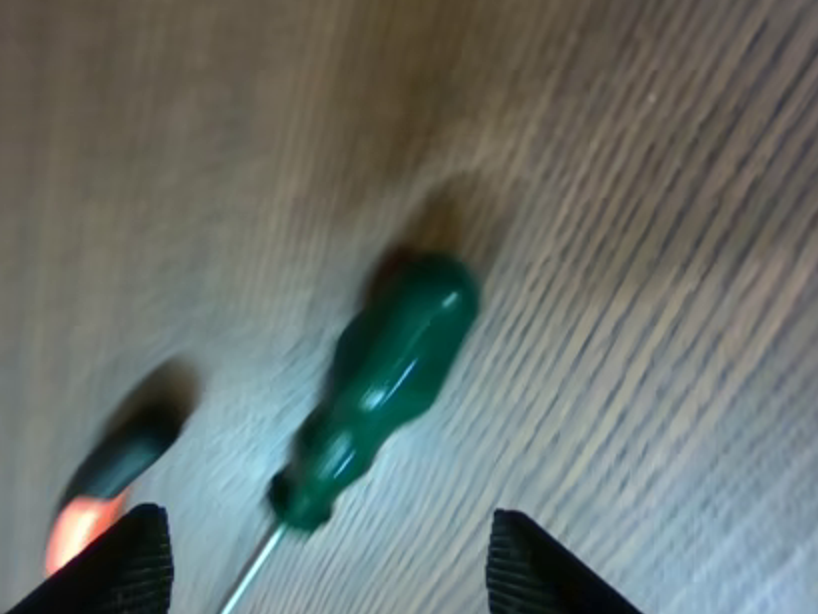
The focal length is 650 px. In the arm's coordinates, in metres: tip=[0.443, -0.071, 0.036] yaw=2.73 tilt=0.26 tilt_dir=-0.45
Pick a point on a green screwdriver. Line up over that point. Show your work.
Green screwdriver: pixel (403, 339)
Going straight down, the gripper lands at: (369, 423)
Offset right in the picture ≈ 0.005 m
Offset up in the picture ≈ 0.018 m
Picture right, in the arm's axes = (cos(yaw), sin(yaw)) = (cos(2.73), sin(2.73)) = (-0.916, 0.400)
Picture up, in the arm's axes = (-sin(yaw), cos(yaw)) = (-0.400, -0.916)
Move = offset right · picture right + offset up · picture up = 0.005 · (-0.916, 0.400) + 0.018 · (-0.400, -0.916) = (-0.012, -0.014) m
Target = tip + move = (0.443, -0.071) + (-0.012, -0.014) = (0.431, -0.085) m
Length of the move = √((-0.012)² + (-0.014)²) = 0.018 m
Already lined up (within 0.02 m)? 0.018 < 0.02, so yes
